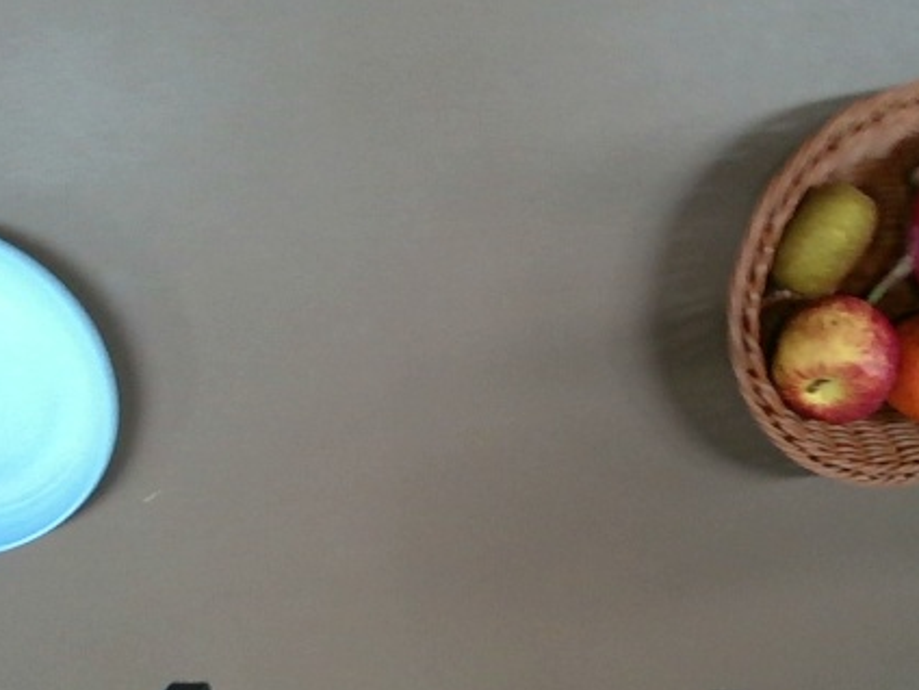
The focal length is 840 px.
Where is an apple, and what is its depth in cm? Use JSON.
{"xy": [837, 348], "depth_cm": 48.3}
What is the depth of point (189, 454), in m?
0.526
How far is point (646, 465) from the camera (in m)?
0.578
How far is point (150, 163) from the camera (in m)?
0.471
